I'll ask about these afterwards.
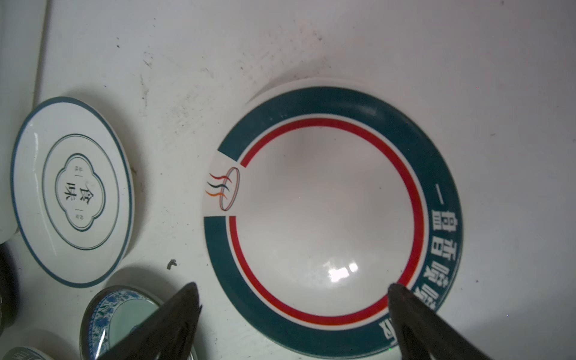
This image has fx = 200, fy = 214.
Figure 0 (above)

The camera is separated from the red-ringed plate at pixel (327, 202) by 15 cm.
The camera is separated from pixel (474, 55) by 12 cm.
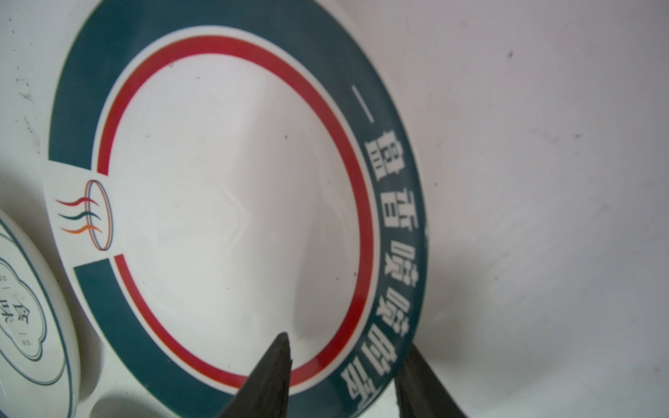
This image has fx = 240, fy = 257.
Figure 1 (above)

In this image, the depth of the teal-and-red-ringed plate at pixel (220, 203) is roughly 10 cm.
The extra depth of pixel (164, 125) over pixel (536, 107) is 4 cm.
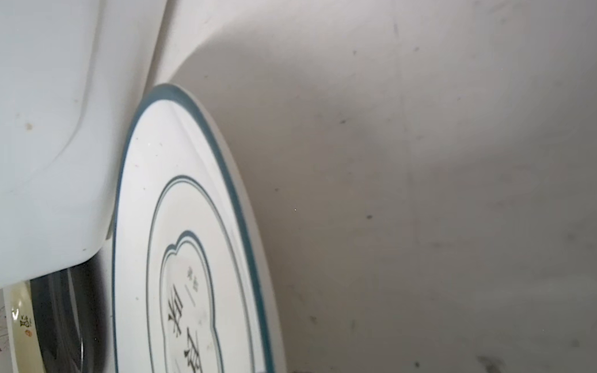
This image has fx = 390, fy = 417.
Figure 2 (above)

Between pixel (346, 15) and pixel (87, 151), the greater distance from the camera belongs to pixel (87, 151).
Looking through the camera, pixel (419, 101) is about 9 cm away.
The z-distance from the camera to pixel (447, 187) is 9 cm.
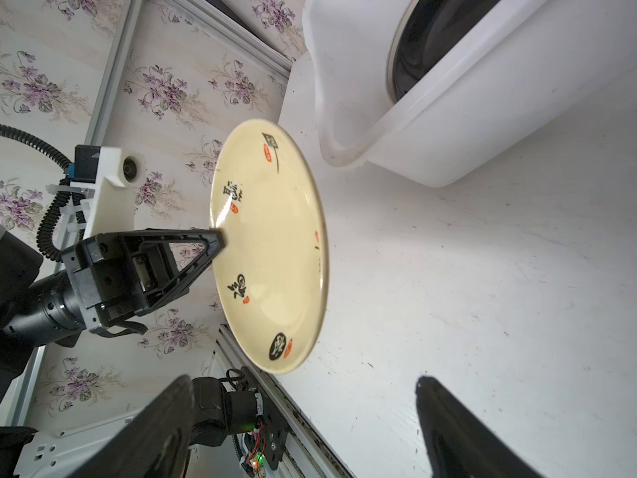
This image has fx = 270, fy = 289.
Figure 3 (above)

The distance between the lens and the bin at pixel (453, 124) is 21 cm.
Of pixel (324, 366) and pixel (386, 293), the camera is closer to pixel (386, 293).
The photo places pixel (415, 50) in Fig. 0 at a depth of 13 cm.
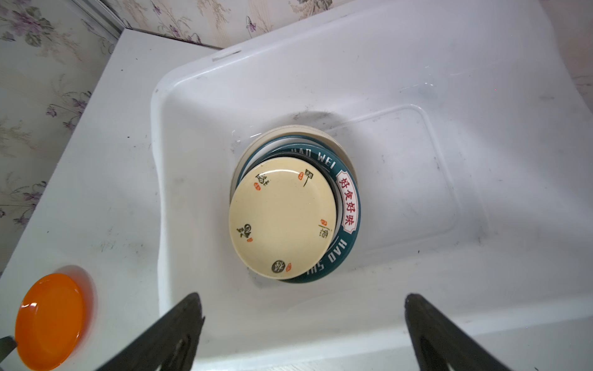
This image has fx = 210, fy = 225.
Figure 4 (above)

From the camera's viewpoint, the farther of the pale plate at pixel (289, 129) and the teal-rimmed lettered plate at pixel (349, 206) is the pale plate.
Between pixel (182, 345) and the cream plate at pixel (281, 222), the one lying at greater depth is the cream plate at pixel (281, 222).
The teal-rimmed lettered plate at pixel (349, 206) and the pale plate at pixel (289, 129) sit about 14 cm from each other.
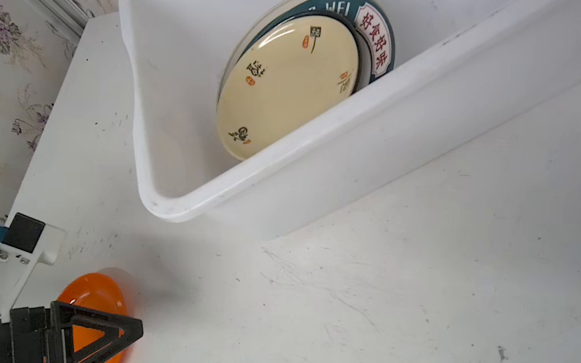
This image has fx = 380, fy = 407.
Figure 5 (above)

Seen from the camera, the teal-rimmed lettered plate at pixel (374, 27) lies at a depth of 37 cm.
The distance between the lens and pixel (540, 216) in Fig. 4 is 21 cm.
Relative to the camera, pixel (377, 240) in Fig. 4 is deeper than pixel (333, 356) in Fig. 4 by 14 cm.
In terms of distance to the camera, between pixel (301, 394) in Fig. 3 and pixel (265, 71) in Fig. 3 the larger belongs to pixel (265, 71) in Fig. 3.
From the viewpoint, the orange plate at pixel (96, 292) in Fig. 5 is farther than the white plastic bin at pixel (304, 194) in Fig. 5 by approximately 13 cm.
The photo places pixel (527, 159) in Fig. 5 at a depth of 33 cm.
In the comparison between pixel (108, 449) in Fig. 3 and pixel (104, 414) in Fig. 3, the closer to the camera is pixel (108, 449) in Fig. 3.
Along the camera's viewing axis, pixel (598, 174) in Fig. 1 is 7 cm out.
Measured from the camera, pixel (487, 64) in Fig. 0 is 12 cm away.
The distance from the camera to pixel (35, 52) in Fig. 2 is 13 cm.
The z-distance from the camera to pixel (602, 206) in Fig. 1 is 7 cm.
